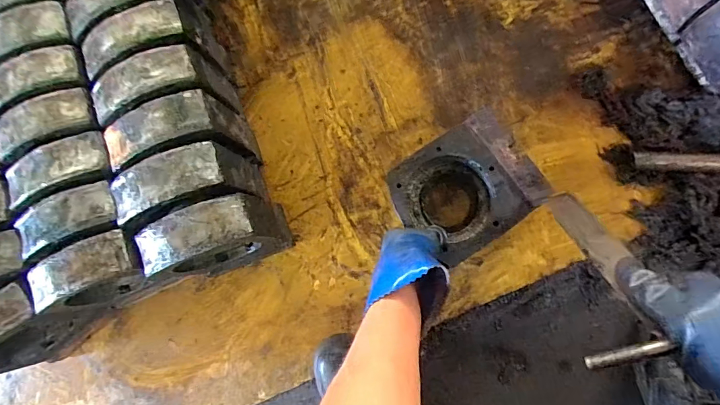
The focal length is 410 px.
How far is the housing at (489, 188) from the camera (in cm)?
57.4
